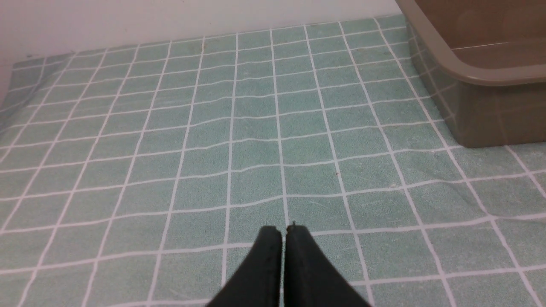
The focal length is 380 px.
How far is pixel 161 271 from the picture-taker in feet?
0.890

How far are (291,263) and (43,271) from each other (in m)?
0.262

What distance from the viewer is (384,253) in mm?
262

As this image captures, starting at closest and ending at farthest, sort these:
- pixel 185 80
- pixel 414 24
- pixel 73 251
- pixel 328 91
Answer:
pixel 73 251, pixel 414 24, pixel 328 91, pixel 185 80

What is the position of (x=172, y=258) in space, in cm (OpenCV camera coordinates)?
(-7.4, 7.2, 27.8)

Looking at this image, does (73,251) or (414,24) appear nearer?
(73,251)

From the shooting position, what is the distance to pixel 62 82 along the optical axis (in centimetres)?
50.7

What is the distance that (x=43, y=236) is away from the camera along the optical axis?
0.309 metres

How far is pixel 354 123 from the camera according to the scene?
1.220 ft

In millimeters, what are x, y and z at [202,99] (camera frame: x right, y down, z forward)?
(-82, -67, 435)

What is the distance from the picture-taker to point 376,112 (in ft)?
1.247

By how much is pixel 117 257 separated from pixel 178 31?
376 mm

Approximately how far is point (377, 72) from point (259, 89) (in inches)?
5.26

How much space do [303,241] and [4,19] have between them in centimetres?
63.4

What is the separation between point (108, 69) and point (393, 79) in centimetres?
36.7

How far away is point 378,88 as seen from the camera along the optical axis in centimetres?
41.0

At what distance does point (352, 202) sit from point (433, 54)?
0.124 metres

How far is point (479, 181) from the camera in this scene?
299 millimetres

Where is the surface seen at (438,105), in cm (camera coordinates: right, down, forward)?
(15.2, -4.9, 35.9)

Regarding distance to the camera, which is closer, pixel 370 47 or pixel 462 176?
pixel 462 176

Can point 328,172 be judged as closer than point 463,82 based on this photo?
No

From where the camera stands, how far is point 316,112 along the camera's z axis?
1.283ft

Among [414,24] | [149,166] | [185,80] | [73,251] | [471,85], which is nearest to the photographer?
[471,85]
